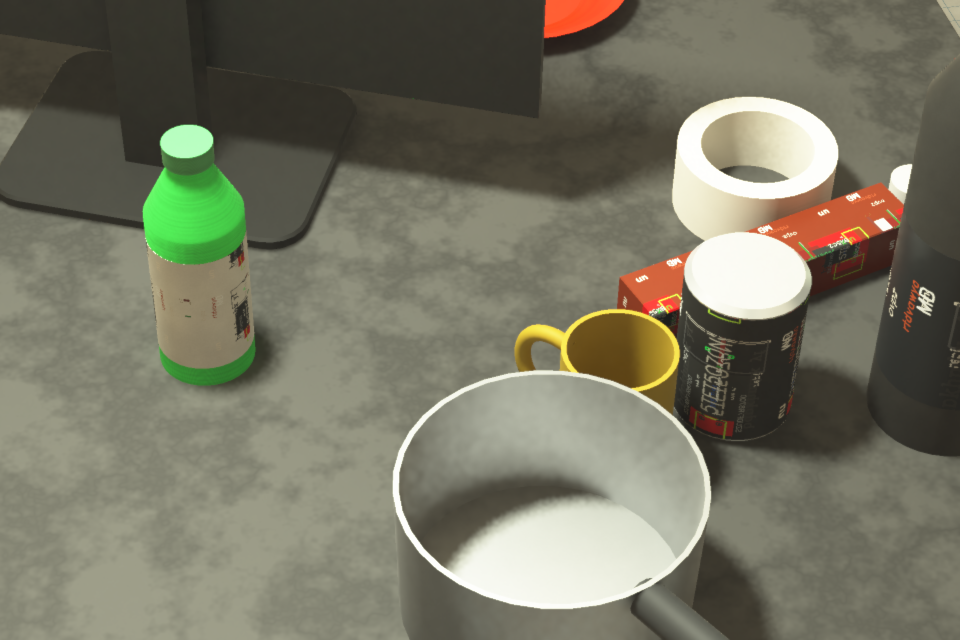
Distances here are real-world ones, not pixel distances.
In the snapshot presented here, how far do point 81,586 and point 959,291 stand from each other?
52.1 cm

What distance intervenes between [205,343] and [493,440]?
0.195 metres

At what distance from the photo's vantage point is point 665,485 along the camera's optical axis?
1.221 meters

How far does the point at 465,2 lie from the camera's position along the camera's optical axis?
4.431ft

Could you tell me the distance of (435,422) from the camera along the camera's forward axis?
1197 millimetres

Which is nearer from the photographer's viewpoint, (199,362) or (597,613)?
(597,613)

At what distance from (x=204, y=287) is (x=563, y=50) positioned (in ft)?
1.386

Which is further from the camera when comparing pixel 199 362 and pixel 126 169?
pixel 126 169

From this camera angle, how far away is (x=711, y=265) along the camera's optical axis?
1.258 metres

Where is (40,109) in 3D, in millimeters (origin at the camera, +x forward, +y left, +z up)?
(1513, 308, 147)

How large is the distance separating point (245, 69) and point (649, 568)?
17.47 inches

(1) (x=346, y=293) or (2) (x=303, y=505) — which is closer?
(2) (x=303, y=505)

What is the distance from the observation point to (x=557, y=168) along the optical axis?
4.892 feet

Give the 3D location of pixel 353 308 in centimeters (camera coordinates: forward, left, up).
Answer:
(138.7, 8.1, 0.7)

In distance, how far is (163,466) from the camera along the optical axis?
1286 mm

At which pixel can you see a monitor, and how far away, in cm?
(243, 111), 151.5 cm

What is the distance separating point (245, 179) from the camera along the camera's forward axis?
146.2 centimetres

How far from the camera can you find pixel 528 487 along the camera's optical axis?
1.273 m
